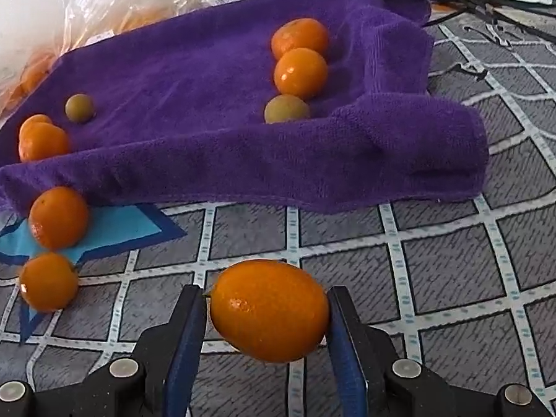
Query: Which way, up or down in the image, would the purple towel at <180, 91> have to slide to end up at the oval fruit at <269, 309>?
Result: Down.
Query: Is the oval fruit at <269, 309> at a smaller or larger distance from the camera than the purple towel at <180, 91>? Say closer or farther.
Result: Closer.
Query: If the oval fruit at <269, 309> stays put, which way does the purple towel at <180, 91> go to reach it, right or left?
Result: Right.
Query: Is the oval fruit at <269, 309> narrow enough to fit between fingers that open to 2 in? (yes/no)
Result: Yes.
